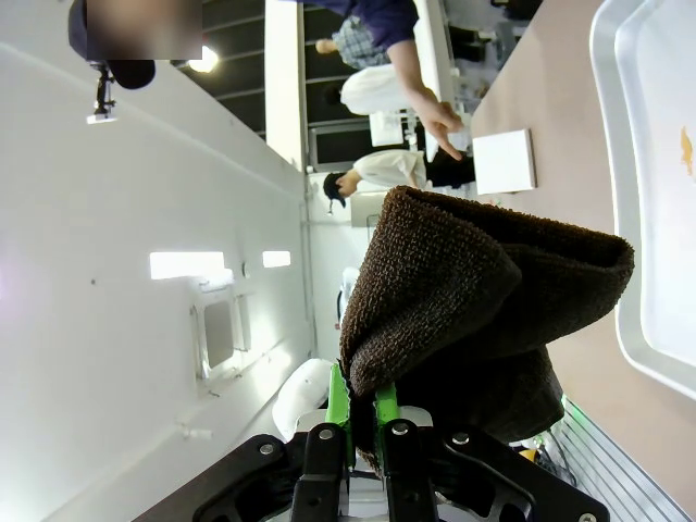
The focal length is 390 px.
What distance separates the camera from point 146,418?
2.105m

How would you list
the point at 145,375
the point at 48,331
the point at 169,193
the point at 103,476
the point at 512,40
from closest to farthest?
the point at 48,331
the point at 103,476
the point at 512,40
the point at 145,375
the point at 169,193

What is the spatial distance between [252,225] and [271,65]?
101.20 inches

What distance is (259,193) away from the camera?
4.078m

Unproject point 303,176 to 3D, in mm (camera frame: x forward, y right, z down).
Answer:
(5438, -621, -1273)

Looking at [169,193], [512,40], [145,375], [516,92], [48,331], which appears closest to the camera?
[516,92]

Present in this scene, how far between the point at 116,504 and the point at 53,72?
2.341m

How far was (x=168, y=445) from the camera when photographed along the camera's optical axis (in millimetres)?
2269

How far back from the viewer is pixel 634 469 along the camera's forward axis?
1.022ft

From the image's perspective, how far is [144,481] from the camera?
1959mm

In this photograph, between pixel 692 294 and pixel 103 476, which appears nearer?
pixel 692 294

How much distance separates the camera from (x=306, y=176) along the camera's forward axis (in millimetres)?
5446

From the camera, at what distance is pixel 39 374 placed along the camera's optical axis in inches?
54.01

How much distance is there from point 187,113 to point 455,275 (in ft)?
10.297

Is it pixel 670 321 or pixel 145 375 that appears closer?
pixel 670 321

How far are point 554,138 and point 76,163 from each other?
6.908 feet

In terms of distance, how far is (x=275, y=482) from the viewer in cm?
9.1

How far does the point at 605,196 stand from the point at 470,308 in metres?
0.410

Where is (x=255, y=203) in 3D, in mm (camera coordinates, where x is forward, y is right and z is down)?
(3987, -961, -659)

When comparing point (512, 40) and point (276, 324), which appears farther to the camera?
point (276, 324)

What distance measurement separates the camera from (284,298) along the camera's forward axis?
4636mm

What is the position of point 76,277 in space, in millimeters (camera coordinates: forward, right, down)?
(1685, -1374, 50)

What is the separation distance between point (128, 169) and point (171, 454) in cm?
185.6
